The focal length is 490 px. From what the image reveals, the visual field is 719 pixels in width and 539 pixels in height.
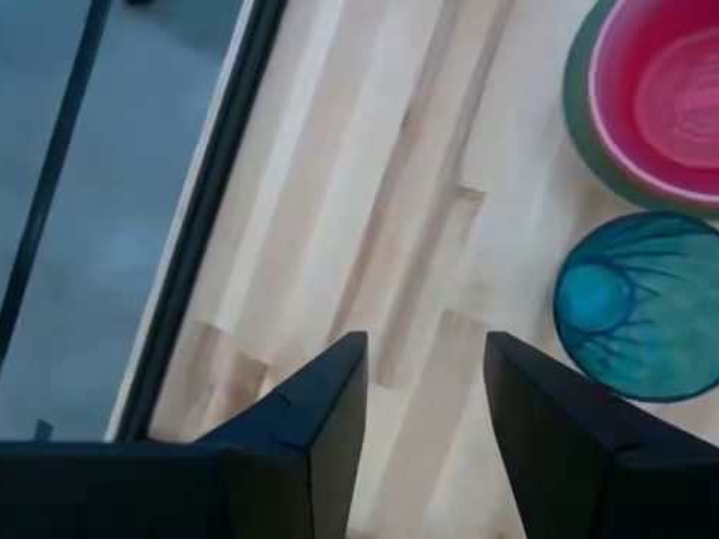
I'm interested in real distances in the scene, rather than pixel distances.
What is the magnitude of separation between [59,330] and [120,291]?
0.261m

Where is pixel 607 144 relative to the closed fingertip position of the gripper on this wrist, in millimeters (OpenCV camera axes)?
(132, -94, 172)

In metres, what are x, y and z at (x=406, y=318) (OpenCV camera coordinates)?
(0.041, 0.042, 0.412)

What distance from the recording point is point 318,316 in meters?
0.433

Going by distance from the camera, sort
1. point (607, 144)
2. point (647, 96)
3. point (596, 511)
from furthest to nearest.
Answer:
point (647, 96) > point (607, 144) > point (596, 511)

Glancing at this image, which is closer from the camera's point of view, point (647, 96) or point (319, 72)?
point (647, 96)

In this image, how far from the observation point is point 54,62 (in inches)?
61.37

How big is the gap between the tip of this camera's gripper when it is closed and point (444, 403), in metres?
0.312

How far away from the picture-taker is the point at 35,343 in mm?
1559

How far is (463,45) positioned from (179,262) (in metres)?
0.318

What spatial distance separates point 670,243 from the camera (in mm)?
214

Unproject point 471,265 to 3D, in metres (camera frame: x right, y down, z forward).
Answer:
(0.093, -0.003, 0.398)

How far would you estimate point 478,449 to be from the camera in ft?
1.287

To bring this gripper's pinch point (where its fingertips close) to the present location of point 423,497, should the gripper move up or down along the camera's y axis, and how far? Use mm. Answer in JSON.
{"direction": "down", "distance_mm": 173}

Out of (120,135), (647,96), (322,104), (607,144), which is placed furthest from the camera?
(120,135)

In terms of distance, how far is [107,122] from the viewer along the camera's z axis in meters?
1.501

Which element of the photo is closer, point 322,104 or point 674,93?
point 674,93

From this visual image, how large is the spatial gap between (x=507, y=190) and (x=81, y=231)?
1492mm

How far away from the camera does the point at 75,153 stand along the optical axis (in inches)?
60.31

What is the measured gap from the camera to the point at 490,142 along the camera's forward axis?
1.296 ft

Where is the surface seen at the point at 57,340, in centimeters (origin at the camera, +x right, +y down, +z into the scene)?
(-93.8, 22.2, 153.5)

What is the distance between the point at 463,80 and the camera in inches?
15.83

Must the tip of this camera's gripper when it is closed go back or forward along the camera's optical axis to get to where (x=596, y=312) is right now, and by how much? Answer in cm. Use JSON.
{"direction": "forward", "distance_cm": 11.6}

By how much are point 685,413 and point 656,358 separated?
18.4cm

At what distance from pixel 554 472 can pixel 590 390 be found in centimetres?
1.4

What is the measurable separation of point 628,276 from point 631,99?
15.8 cm

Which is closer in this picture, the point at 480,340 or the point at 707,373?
the point at 707,373
